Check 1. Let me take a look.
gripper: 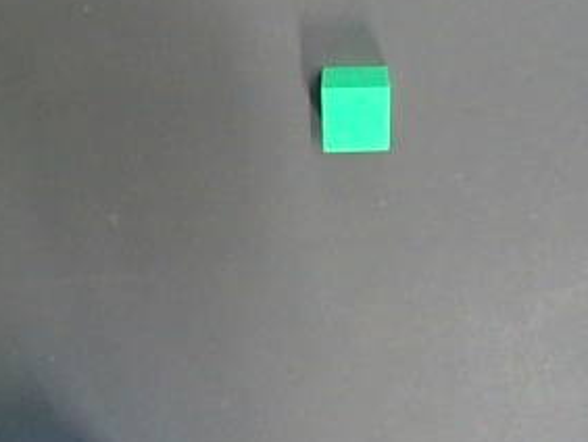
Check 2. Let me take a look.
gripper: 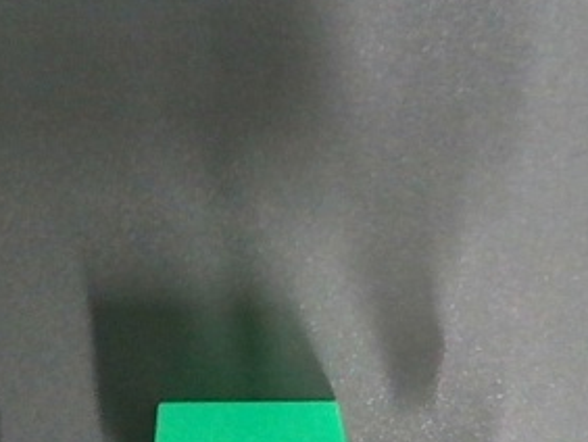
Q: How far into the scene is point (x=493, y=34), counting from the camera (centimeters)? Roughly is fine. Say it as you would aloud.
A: twelve centimetres
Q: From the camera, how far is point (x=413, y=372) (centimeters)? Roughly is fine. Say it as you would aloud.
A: fifteen centimetres
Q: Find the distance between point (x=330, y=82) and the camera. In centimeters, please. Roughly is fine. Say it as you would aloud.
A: twelve centimetres
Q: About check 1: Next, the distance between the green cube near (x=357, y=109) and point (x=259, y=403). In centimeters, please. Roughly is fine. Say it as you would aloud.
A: twenty-four centimetres
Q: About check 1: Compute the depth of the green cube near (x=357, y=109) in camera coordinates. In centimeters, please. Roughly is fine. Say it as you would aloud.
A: forty-one centimetres
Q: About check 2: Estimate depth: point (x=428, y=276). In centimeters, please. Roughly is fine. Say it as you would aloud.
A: fourteen centimetres
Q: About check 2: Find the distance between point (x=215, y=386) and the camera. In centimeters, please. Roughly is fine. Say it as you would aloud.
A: fifteen centimetres
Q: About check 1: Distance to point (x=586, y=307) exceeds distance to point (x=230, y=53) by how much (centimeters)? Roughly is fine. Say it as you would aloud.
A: seven centimetres
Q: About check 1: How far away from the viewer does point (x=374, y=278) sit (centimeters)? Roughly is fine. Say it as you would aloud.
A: fifty centimetres
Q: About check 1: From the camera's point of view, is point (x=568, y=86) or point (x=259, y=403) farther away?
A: point (x=259, y=403)
